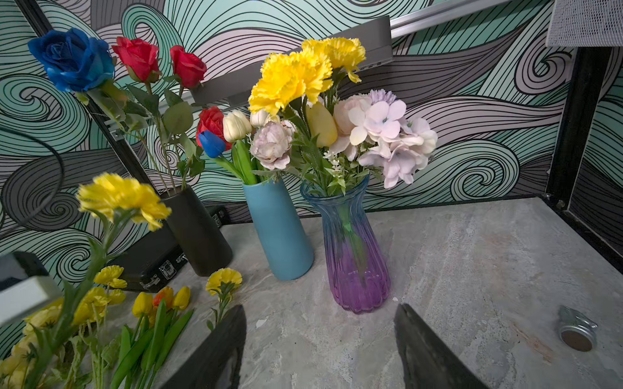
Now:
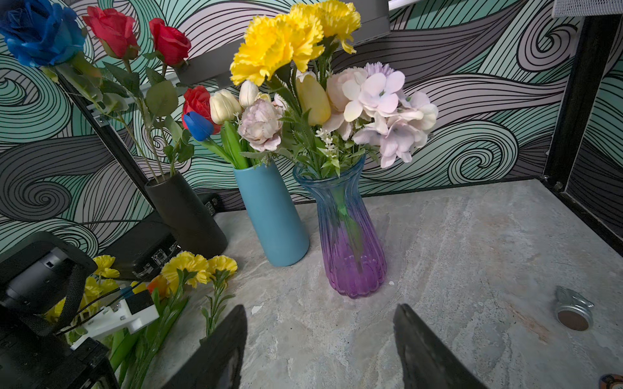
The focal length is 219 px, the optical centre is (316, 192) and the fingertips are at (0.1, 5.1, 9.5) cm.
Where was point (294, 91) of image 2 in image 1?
[304, 117]
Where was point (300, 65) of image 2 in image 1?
[311, 97]
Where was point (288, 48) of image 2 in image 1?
[301, 84]
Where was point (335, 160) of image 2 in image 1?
[341, 180]
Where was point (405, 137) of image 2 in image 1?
[407, 160]
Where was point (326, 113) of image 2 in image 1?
[333, 136]
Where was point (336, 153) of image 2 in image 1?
[342, 173]
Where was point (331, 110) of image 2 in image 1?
[337, 133]
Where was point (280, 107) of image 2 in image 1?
[289, 128]
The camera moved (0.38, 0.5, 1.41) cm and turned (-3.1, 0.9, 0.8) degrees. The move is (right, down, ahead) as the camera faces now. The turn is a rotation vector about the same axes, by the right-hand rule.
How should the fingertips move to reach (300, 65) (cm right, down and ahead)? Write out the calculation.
In image 1: (311, 97)
Lens distortion: small, but non-square pixels can throw off triangulation
Estimated depth ≈ 15.2 cm
Right of the camera ≈ -1.2 cm
Down from the camera ≈ -8.2 cm
From the fingertips = (right, down, depth) − fingertips = (-1.2, -8.2, 15.2) − (0.1, 5.1, 9.5) = (-1.3, -13.3, 5.7) cm
Between the fingers? no
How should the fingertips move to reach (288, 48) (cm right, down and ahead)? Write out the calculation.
In image 1: (301, 84)
Lens distortion: small
Without the rotation = (301, 84) rotated by (3.1, -0.9, -0.8) degrees = (295, 69)
Shift in y = 69 − 48 = 21 px
Pixels from centre = 69 − 192 = -123 px
Depth = (focal length × move down − pixels from centre × move ahead) / shift = (219 × 0.5 − (-123) × 1.41) / 21 = (109.5 − (-173.43)) / 21 = 282.93 / 21 = 13.5 cm
Right of the camera ≈ -1.8 cm
Down from the camera ≈ -8.3 cm
From the fingertips = (right, down, depth) − fingertips = (-1.8, -8.3, 13.5) − (0.1, 5.1, 9.5) = (-1.9, -13.4, 4.0) cm
Between the fingers? no
